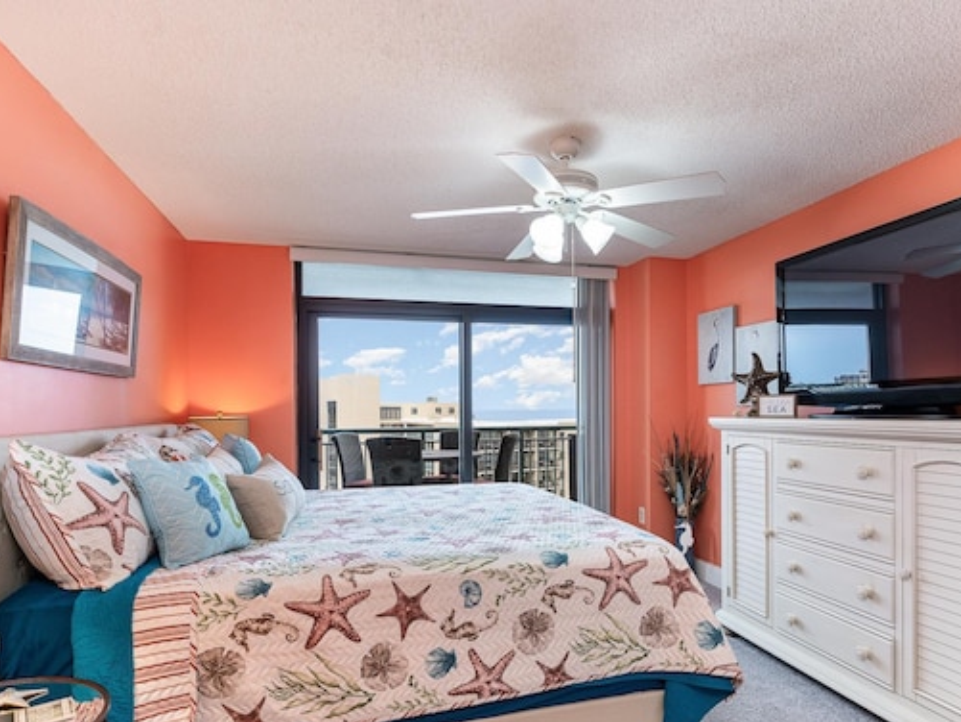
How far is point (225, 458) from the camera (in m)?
2.586
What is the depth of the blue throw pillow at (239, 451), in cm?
288.5
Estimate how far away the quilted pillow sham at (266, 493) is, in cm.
211.9
